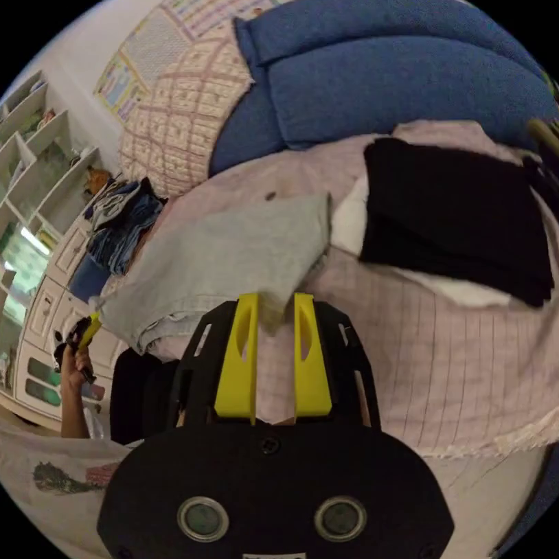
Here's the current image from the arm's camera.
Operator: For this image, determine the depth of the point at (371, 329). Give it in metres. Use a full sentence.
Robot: Relative to the camera, the point at (371, 329) sits at a depth of 0.335 metres.
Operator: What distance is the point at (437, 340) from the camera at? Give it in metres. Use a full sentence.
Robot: Along the camera's viewing axis, the point at (437, 340) is 0.269 metres out.
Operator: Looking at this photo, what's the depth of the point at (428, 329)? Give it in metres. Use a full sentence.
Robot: The distance between the lens and the point at (428, 329) is 0.286 metres.
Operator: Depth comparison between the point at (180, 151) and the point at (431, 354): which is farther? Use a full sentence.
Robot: Of the point at (180, 151) and the point at (431, 354), the one farther from the camera is the point at (180, 151).
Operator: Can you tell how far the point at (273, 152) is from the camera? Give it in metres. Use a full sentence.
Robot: The scene depth at the point at (273, 152) is 1.120 metres.
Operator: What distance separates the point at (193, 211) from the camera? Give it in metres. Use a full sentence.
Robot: The z-distance from the camera to the point at (193, 211) is 1.138 metres.
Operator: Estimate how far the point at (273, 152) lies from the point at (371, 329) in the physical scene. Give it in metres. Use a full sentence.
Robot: Going straight from the point at (371, 329) to the point at (273, 152) covers 1.224 metres.
